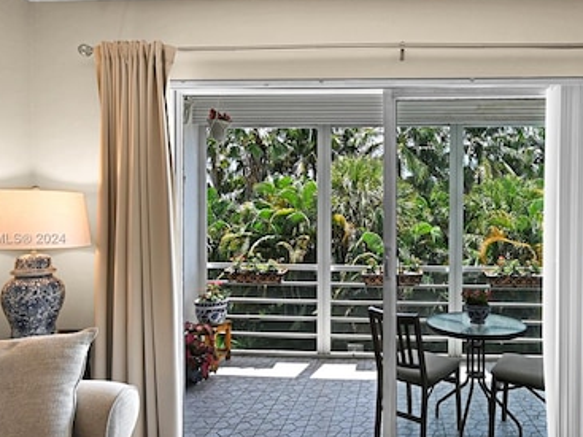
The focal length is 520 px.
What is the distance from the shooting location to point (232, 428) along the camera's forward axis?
11.5 feet

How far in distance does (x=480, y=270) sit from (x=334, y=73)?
1.37m

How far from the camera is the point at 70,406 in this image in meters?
1.99

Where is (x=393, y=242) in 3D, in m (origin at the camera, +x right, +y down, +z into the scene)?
(0.58, 0.14, 2.92)

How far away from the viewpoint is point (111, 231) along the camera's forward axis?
297cm

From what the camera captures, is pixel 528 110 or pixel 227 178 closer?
pixel 528 110

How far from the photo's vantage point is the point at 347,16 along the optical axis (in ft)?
9.57

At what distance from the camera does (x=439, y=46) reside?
278 cm

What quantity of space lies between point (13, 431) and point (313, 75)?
6.91 ft

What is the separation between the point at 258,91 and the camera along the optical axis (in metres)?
3.11

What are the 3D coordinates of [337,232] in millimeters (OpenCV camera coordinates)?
(467, 141, 5128)

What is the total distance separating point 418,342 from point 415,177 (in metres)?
0.94

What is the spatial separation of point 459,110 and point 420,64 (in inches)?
13.3

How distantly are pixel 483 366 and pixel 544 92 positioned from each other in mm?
1566

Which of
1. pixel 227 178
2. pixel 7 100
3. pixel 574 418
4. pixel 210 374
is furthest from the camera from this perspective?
pixel 227 178

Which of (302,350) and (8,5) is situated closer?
(8,5)

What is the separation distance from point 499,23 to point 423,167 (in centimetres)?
87

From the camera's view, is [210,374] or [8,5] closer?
[8,5]

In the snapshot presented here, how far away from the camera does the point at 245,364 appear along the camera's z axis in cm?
492

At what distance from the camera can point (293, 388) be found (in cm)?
421

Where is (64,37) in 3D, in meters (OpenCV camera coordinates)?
(-1.26, -1.02, 3.25)

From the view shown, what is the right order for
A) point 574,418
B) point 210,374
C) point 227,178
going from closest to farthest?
1. point 574,418
2. point 210,374
3. point 227,178

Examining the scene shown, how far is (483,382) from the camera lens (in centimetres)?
284
